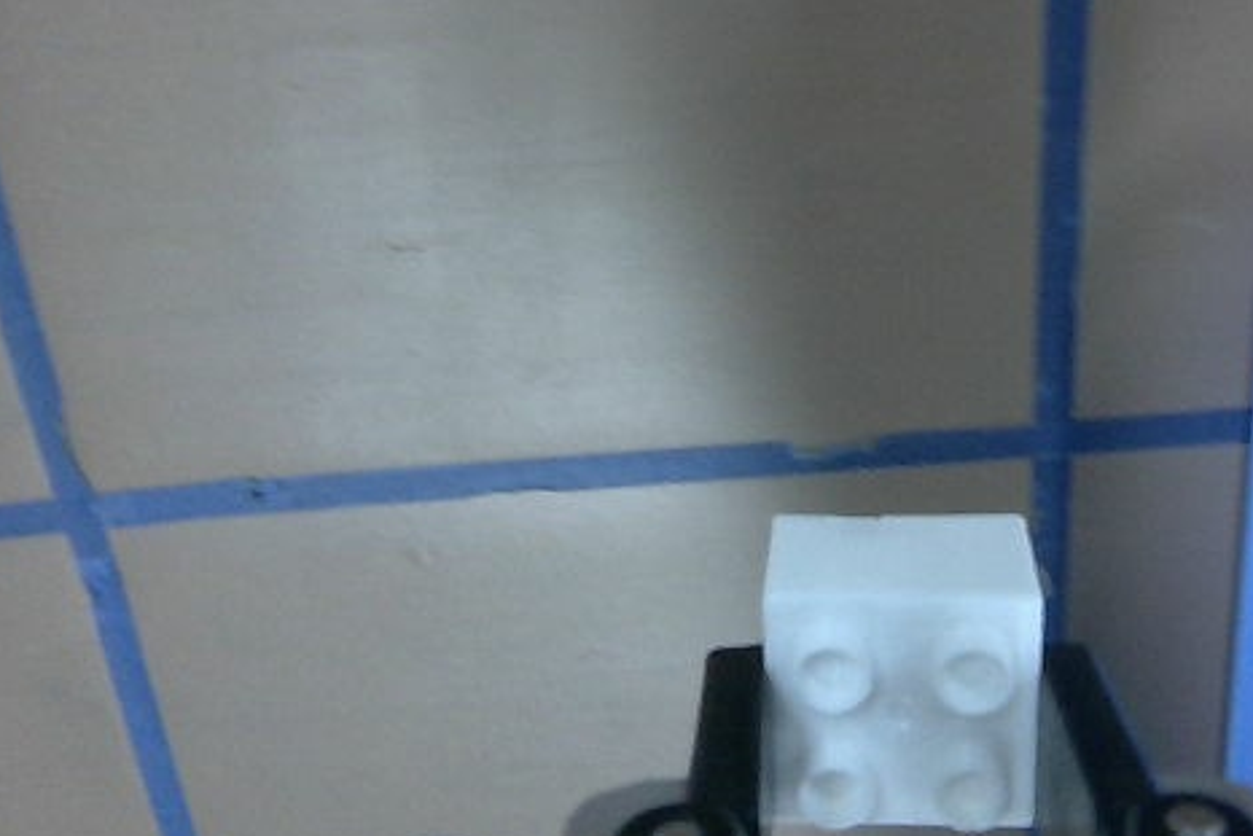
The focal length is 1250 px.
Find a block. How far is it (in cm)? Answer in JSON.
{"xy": [904, 622], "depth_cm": 14.6}
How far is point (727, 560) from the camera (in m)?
0.33
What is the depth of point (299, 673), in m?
0.34
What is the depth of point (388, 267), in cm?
29.8
